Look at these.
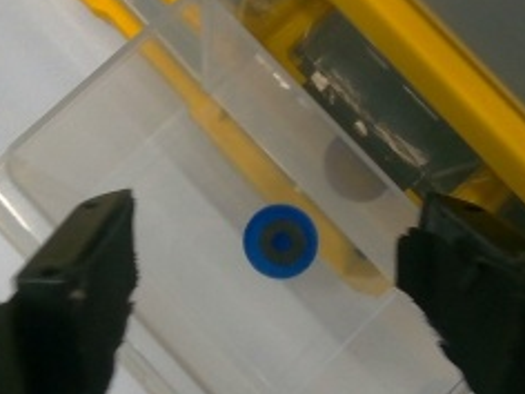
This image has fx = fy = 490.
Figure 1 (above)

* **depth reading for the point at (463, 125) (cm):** 11.7
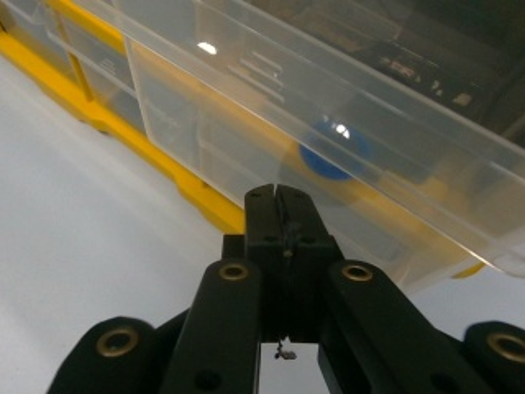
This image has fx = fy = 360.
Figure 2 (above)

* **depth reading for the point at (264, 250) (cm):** 8.2
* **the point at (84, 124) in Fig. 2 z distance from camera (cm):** 29.3
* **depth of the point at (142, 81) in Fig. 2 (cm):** 18.6
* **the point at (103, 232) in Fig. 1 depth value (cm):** 8.0
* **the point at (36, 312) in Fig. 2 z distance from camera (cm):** 22.0
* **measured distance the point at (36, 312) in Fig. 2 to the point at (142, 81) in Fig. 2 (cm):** 16.2
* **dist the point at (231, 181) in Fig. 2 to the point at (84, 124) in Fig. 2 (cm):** 17.5
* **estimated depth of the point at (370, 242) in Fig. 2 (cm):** 16.1
